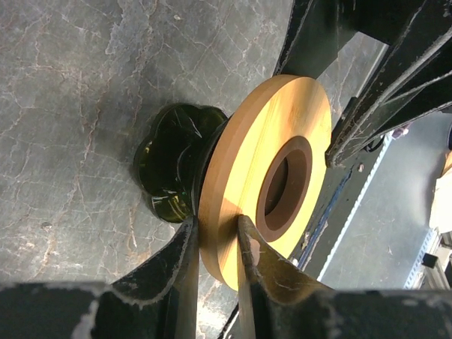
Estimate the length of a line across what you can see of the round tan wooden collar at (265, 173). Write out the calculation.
Real size ≈ 10.4 cm
Edge pixels: (225, 282), (301, 77)
Apparent size = √((301 - 225)² + (282 - 77)²) = 219 px
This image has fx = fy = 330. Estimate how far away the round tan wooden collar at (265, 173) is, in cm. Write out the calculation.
Depth = focal length · real size / apparent size = 330 · 10.4 / 219 = 15.7 cm
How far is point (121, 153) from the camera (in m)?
0.226
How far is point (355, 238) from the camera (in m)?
0.482
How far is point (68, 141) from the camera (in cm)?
20.2
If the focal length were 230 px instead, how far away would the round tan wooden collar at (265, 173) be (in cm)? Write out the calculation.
Depth = focal length · real size / apparent size = 230 · 10.4 / 219 = 10.9 cm
